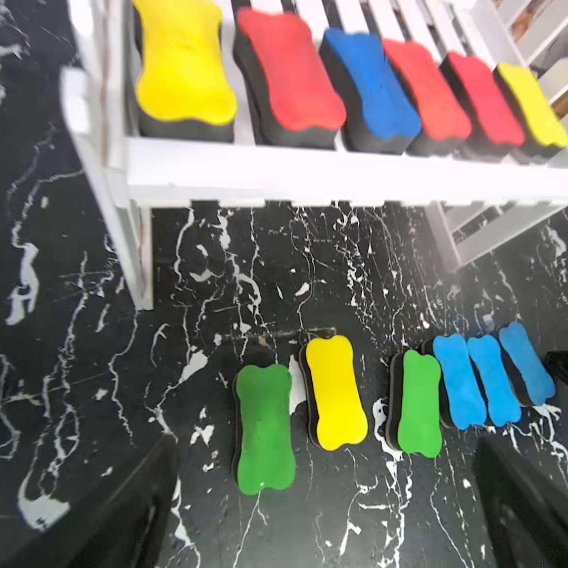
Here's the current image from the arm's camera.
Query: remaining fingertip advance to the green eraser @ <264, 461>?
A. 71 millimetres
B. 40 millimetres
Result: A.
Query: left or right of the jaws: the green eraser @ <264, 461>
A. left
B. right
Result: A.
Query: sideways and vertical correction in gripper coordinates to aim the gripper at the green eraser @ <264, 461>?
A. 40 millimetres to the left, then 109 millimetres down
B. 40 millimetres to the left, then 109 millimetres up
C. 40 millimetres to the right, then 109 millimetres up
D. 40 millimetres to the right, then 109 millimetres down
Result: A.
